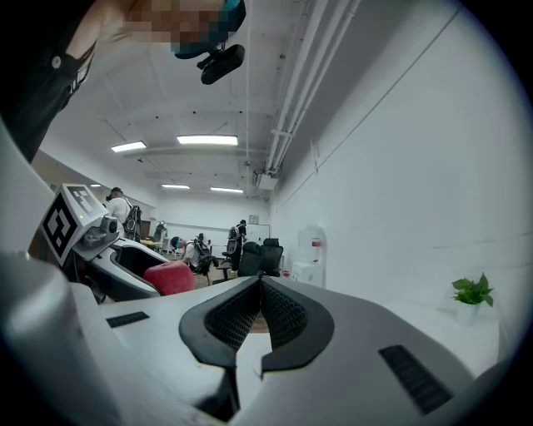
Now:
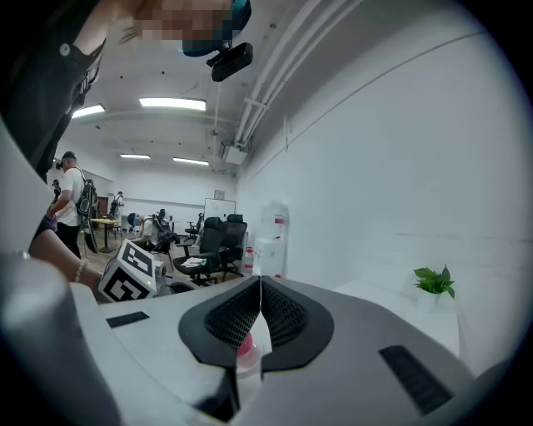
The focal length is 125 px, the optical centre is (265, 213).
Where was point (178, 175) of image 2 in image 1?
[215, 202]
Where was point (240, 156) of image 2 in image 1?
[272, 182]
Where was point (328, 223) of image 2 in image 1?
[366, 243]
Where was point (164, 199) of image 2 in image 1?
[203, 224]
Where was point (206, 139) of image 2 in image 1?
[239, 169]
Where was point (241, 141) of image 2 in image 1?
[272, 168]
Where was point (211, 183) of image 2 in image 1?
[246, 209]
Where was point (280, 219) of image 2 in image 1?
[317, 242]
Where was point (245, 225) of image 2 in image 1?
[281, 248]
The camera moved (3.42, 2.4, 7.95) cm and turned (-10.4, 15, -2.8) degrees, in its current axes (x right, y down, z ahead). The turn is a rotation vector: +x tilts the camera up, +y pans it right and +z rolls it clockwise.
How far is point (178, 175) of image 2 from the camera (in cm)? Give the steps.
Same point in image 1: (215, 202)
Lens distortion: too large to triangulate
Depth ≈ 421.4 cm
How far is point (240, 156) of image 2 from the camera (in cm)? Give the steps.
Same point in image 1: (272, 182)
Lens distortion: small
Without the rotation = (272, 182) rotated by (10.4, -15, 2.8) degrees = (240, 155)
Shift in y = 155 − 156 = -1 px, too small to triangulate
Depth ≈ 320.2 cm
